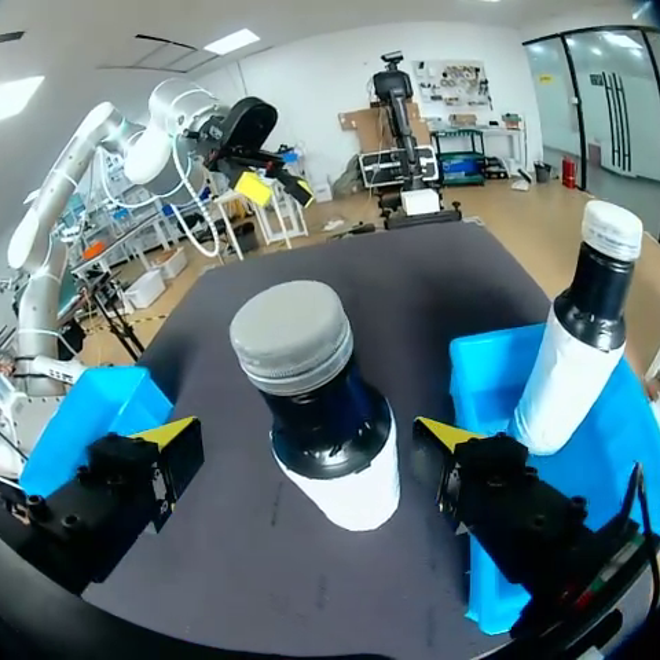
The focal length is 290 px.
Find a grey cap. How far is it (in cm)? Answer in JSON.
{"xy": [290, 336], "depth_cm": 8.8}
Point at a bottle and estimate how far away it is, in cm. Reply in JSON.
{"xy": [333, 429], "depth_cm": 10.9}
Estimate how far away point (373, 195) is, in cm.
328.8
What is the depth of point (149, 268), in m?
2.896
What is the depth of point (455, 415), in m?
0.243
